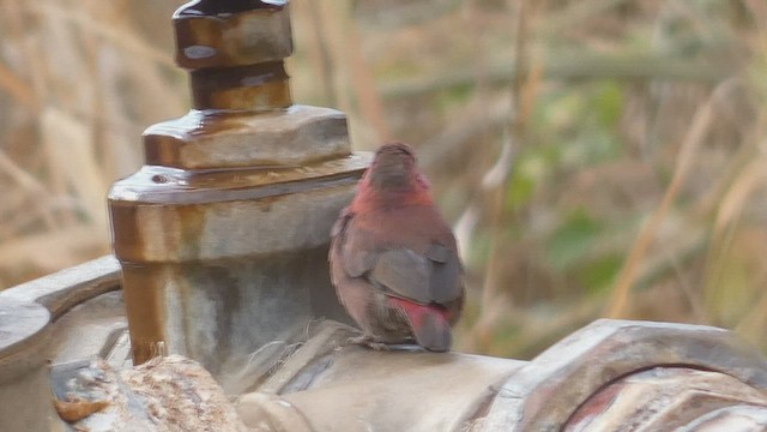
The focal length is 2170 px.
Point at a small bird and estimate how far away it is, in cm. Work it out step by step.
Pixel: (398, 258)
Opposite edges: (381, 148), (410, 342)
Size in the image = √((410 − 381)² + (342 − 148)²) = 196 px
Physical size ≈ 8.0 cm
Depth = focal length × physical size ÷ size in the image = 2170 × 8.0 ÷ 196 = 88.6 cm
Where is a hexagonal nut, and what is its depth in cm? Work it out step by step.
Pixel: (247, 139)
Opposite edges: (144, 144), (348, 132)
Size in the image = √((348 − 144)² + (144 − 132)²) = 204 px
Physical size ≈ 7.9 cm
Depth = focal length × physical size ÷ size in the image = 2170 × 7.9 ÷ 204 = 84.0 cm
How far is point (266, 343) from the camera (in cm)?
83.2
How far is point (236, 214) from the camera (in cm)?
81.2
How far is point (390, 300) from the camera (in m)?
0.88
